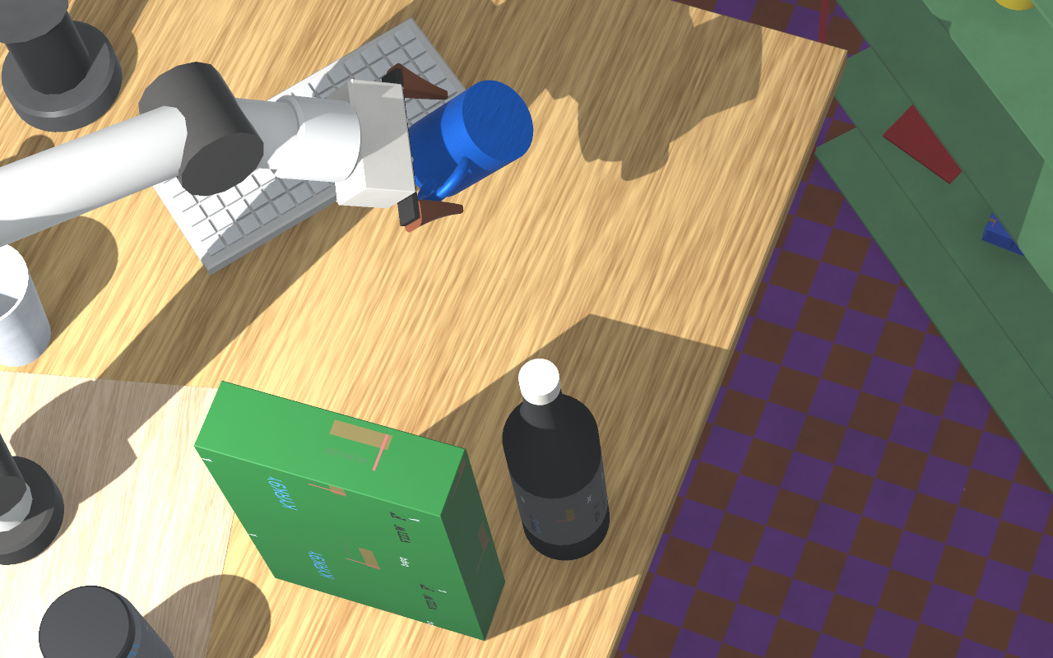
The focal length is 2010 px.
Input: Can you tell how far the spot at pixel [528, 132] is from the camera?
Output: 168 centimeters.
Input: Given 100 centimeters, is the spot at pixel [266, 206] nearer the camera than that? Reply YES or NO.
Output: NO.
Input: Compute the depth of the box at [355, 507] in camera coordinates.
Output: 148 centimeters.
Input: Hey, which is nearer the camera, the spot at pixel [358, 498] or the spot at pixel [605, 657]?
Output: The spot at pixel [358, 498].
Input: Does the camera see the bottle at [555, 466] at a greater distance than the spot at pixel [690, 69]? Reply YES or NO.
Output: NO.
Input: the camera and the mug at [469, 139] more than 100 centimeters apart? Reply YES or NO.
Output: YES.
